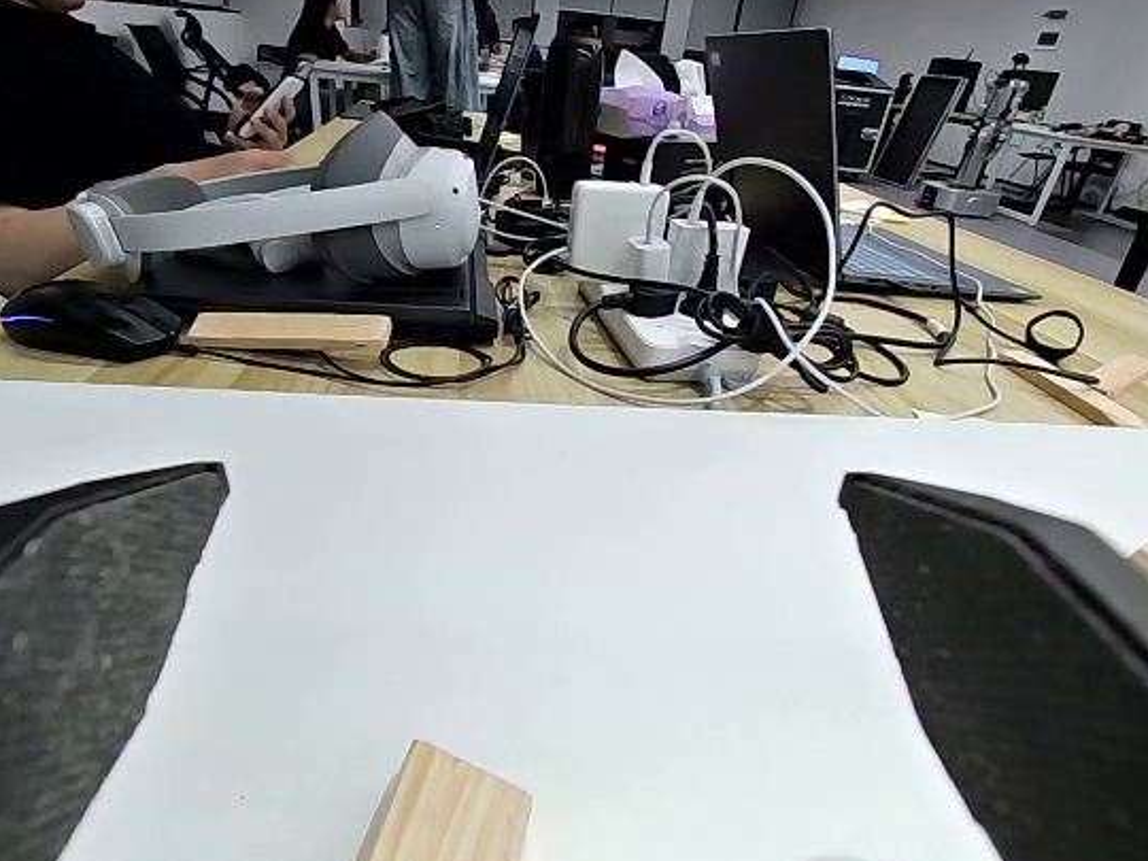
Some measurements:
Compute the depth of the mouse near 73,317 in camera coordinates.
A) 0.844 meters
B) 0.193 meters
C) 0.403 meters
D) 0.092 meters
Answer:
C
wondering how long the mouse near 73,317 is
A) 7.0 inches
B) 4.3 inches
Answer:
B
